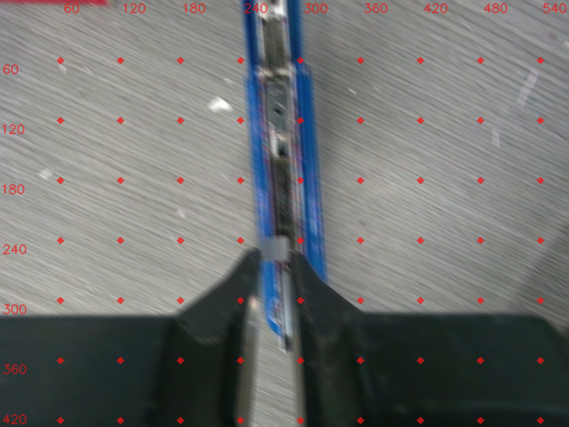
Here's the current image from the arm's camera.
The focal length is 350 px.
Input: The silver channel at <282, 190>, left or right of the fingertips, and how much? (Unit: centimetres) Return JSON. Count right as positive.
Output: {"right_cm": 0.3}
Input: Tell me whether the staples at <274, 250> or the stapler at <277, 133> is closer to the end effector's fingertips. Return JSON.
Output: {"result": "staples"}
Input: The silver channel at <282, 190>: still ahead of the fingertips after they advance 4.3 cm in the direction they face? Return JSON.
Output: {"result": false}
